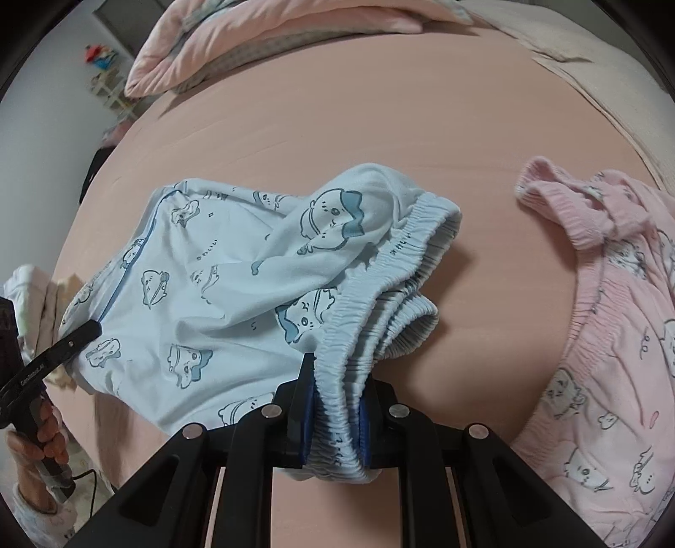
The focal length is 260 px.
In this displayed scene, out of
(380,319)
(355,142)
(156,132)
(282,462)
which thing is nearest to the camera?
(282,462)

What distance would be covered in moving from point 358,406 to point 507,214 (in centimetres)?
15.5

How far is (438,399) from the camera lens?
0.123m

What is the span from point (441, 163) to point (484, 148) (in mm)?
47

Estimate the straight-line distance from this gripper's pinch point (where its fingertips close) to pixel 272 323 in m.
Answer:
0.044

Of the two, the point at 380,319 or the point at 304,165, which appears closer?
the point at 380,319

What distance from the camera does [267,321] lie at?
0.145m

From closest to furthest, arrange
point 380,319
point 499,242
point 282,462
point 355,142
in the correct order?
point 282,462 < point 380,319 < point 499,242 < point 355,142

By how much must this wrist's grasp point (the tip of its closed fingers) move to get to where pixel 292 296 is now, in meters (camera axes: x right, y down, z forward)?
(-0.024, -0.035, 0.008)

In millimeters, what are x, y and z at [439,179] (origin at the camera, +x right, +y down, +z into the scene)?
(77, -85, 168)

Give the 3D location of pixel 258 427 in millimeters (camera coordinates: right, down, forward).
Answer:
(-23, 40, 68)

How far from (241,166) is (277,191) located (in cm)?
8.5

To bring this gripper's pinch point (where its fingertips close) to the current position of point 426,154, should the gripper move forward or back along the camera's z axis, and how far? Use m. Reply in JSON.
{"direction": "forward", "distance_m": 0.052}

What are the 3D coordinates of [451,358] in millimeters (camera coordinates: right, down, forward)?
(64, 36, 129)

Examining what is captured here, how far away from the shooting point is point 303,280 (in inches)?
5.39

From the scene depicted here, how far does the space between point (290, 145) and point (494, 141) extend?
7.89 inches

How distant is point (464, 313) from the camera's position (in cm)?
13.4

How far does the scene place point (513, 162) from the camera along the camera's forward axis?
0.154 metres

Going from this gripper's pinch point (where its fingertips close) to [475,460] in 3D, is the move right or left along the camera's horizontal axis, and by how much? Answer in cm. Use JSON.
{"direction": "right", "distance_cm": 3.7}

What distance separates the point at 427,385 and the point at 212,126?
1.560ft

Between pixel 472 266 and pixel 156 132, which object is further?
pixel 156 132

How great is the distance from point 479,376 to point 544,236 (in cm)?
10.4

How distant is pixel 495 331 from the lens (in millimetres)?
125

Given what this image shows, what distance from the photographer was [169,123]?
48.3 centimetres

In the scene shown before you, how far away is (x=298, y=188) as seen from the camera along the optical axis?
0.206 meters

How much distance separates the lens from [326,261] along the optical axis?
134 millimetres

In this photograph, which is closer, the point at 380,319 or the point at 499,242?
the point at 380,319
